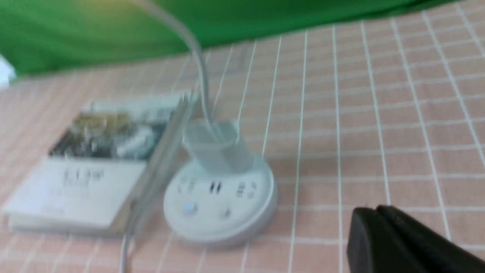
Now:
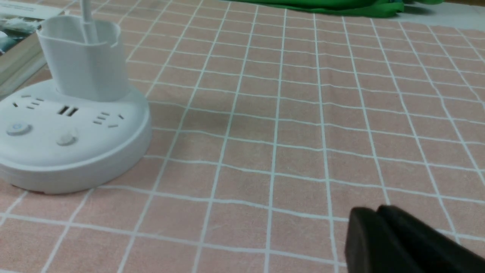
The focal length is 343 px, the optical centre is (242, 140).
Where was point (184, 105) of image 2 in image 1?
[295, 156]
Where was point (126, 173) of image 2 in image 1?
[269, 229]
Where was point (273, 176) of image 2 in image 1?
hidden
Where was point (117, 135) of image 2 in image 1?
[257, 203]
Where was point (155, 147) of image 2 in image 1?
[284, 201]
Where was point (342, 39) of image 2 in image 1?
[430, 40]
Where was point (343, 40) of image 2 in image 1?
[430, 41]
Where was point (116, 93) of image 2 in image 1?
[245, 165]
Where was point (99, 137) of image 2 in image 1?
[244, 207]
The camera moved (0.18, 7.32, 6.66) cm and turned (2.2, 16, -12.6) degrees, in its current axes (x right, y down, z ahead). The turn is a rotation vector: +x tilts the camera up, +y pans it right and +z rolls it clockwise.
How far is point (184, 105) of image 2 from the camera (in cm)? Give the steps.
Match in image 1: (295, 156)
Lens distortion: small
Corrected for the turn = (295, 156) rotated by (-2.2, -16, 12.6) degrees = (193, 170)
Disparity in y = 170 - 105 = 65 px
Pixels from centre = 170 - 140 = 30 px
Depth = (focal length * move down - pixels from centre * move ahead) / disparity = (343 * 7.32 - 30 * 6.66) / 65 = (2510.76 - 199.8) / 65 = 2310.96 / 65 = 35.6 cm
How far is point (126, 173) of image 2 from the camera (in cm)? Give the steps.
Match in image 1: (269, 229)
Lens distortion: small
Corrected for the turn = (269, 229) rotated by (-2.2, -16, 12.6) degrees = (150, 239)
Disparity in y = 239 - 173 = 66 px
Pixels from centre = 239 - 140 = 99 px
Depth = (focal length * move down - pixels from centre * move ahead) / disparity = (343 * 7.32 - 99 * 6.66) / 66 = (2510.76 - 659.34) / 66 = 1851.42 / 66 = 28.1 cm
